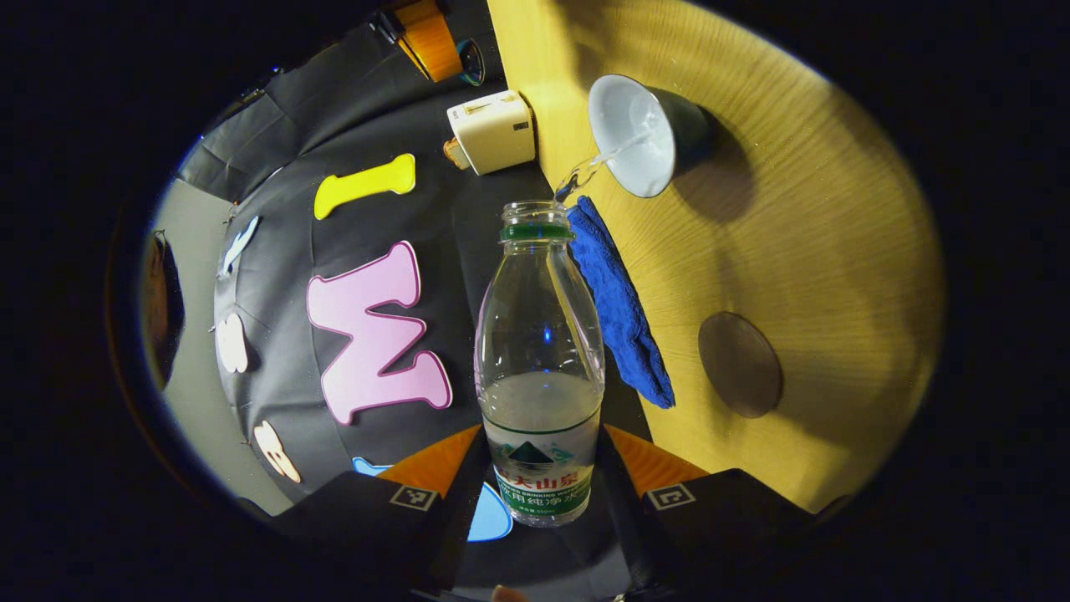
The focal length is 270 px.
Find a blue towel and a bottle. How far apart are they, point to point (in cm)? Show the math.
Blue towel: pixel (625, 329), depth ≈ 33.8 cm
Bottle: pixel (540, 356), depth ≈ 9.7 cm
Gap in the image plane ≈ 11.0 cm
Depth gap = 33.8 − 9.7 = 24.1 cm
Straight-line distance = √(gap in the image plane² + depth gap²) = √(11.0² + 24.1²) = 26.5 cm
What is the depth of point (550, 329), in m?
0.098
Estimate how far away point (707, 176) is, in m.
0.112
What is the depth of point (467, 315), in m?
0.461
